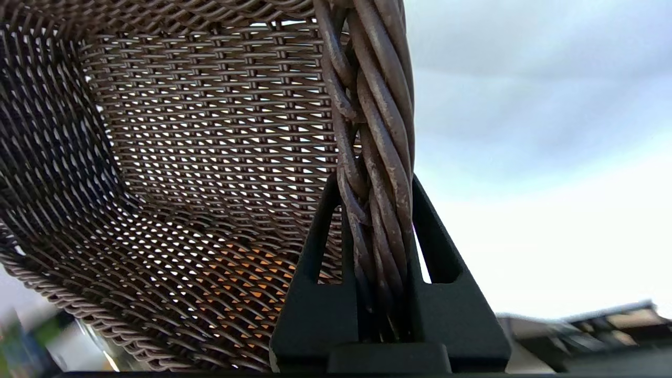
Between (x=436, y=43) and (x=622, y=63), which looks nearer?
(x=622, y=63)

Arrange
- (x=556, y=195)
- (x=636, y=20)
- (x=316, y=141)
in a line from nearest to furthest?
(x=316, y=141), (x=636, y=20), (x=556, y=195)

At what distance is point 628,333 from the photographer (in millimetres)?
310

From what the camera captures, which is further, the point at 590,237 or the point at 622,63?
the point at 590,237

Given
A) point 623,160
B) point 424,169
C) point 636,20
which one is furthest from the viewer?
point 424,169

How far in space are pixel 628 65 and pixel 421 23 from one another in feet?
0.491

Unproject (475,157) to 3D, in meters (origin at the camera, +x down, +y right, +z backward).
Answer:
(-0.032, 0.128, -0.313)

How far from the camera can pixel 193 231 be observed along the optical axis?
239 mm

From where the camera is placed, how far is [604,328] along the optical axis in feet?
1.049

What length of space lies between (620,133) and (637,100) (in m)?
0.025

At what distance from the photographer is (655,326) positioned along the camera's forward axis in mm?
296

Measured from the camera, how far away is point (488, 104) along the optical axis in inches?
11.32

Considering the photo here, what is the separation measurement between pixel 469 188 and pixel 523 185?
0.048 m

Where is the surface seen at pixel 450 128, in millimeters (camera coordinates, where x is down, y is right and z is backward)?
(-58, 105, -313)

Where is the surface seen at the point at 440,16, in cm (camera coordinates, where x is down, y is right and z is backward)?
(-14.3, 8.5, -27.6)

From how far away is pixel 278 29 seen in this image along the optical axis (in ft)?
0.579

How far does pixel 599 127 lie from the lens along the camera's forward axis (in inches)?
10.02

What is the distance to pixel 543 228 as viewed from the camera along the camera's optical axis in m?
0.310

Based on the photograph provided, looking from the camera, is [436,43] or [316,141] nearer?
[316,141]

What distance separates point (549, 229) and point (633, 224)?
2.29 inches

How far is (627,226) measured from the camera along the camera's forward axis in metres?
0.274

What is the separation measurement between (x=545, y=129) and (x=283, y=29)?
0.732 feet
